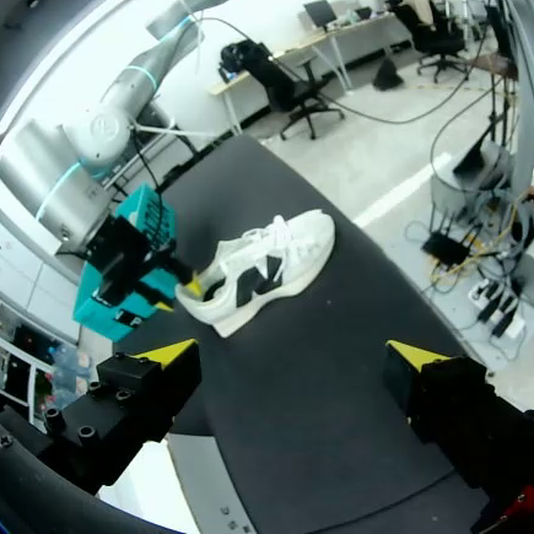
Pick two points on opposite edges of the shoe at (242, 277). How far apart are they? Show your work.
Physical size ~ 27.7 cm
Edges: (188, 310), (333, 223)
Size in pixels = sqrt((333 - 188)**2 + (310 - 223)**2) = 169 px
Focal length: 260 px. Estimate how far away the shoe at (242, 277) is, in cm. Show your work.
Distance from the camera = focal length * physical size / size in pixels = 260 * 27.7 / 169 = 42.6 cm
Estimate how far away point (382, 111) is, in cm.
208.6
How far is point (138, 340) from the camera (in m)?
0.540
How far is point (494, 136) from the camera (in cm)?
90.2
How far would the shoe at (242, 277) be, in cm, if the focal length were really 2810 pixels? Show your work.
Distance from the camera = focal length * physical size / size in pixels = 2810 * 27.7 / 169 = 460.6 cm
